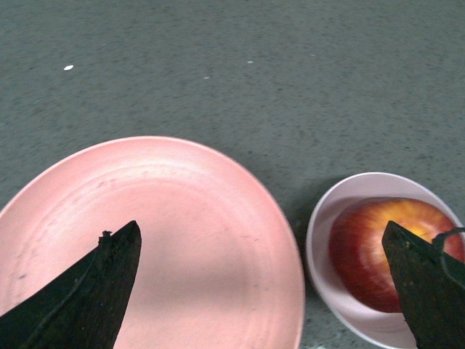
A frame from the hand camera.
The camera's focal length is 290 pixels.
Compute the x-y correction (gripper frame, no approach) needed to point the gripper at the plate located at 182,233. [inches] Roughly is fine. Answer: left by 2; down by 3
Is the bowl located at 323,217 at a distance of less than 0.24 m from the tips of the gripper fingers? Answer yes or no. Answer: yes
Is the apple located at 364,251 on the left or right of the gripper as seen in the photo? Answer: right
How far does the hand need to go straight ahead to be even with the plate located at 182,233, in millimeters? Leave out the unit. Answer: 99
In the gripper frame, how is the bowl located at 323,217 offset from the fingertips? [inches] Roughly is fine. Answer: right by 2; down by 3; forward by 4
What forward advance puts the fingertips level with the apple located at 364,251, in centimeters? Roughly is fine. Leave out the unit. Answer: 5
